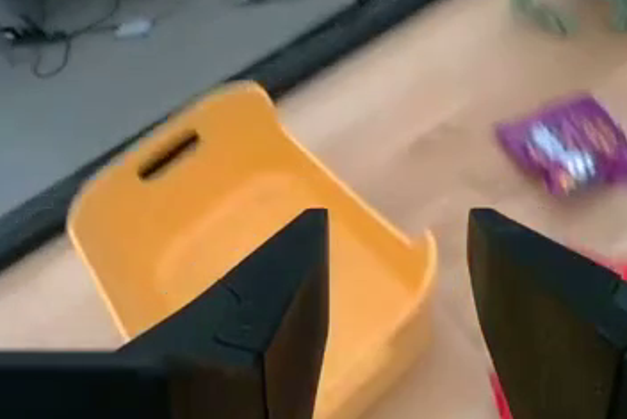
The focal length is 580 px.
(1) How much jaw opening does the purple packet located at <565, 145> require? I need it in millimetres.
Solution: 62 mm
